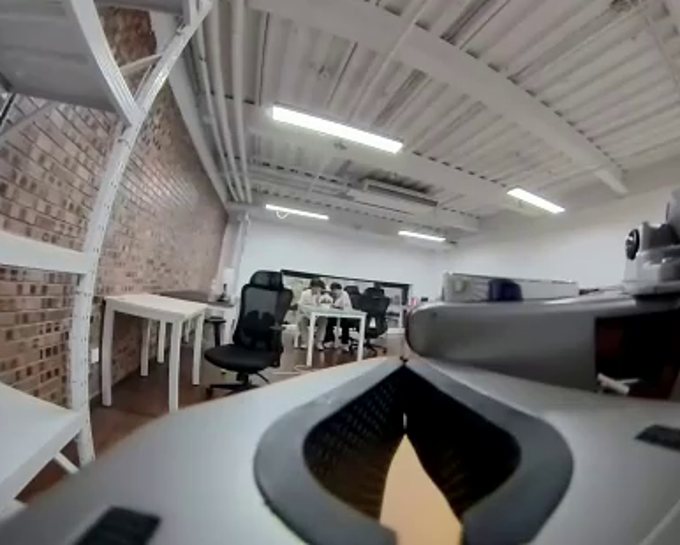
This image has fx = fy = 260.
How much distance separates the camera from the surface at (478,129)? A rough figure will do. ~88 in
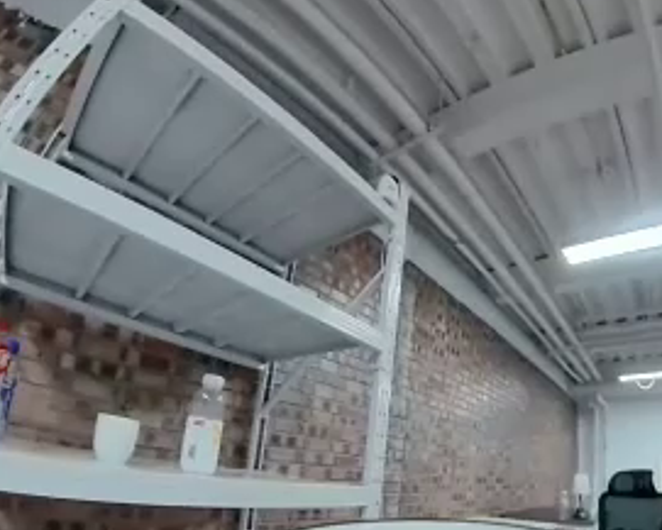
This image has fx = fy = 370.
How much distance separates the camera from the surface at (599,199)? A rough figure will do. ~81 in
